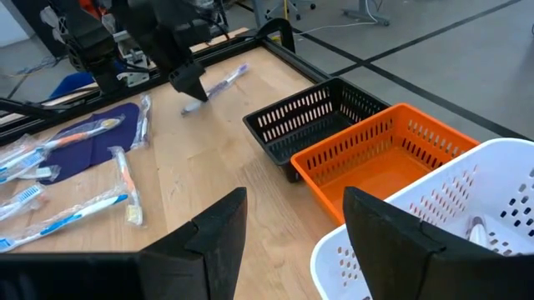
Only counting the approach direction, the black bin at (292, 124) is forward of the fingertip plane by 11.3 in.
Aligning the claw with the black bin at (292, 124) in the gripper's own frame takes 0.9 in right and 1.8 in down.
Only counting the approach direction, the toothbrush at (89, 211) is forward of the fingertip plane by 8.2 in.
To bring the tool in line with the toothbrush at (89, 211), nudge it left.
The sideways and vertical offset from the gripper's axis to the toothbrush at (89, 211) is 9.7 in left and 5.6 in down.
